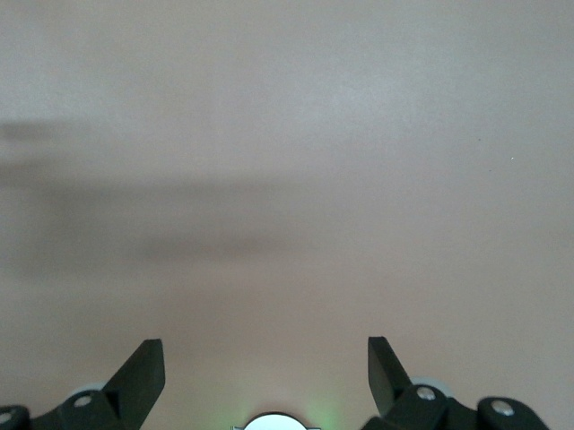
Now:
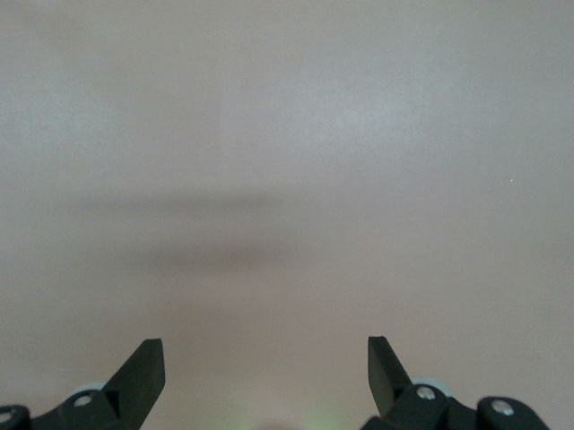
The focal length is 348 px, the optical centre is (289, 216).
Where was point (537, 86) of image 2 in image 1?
[542, 58]
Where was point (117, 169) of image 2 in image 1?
[108, 152]
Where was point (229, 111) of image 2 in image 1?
[221, 90]
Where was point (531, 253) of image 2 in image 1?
[532, 233]
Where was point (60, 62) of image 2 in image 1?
[45, 40]
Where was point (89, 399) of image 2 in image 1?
on the gripper
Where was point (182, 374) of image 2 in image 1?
[181, 357]
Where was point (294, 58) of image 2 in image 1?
[288, 33]
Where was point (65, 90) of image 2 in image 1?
[52, 70]
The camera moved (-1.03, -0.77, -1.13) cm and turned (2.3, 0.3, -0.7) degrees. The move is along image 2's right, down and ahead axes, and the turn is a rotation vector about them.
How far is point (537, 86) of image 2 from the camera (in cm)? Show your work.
Same point in image 1: (542, 58)
Lens distortion: small
Without the rotation = (542, 58) rotated by (-2.3, -0.3, 0.7) degrees = (537, 78)
Parallax in y = 78 − 86 = -8 px, too small to triangulate
Estimated depth ≈ 56.6 cm
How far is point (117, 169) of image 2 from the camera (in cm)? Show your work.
Same point in image 1: (108, 152)
Lens distortion: small
Without the rotation = (108, 152) rotated by (-2.3, -0.3, 0.7) degrees = (108, 164)
Parallax in x = 108 − 117 = -9 px, too small to triangulate
Estimated depth ≈ 61.3 cm
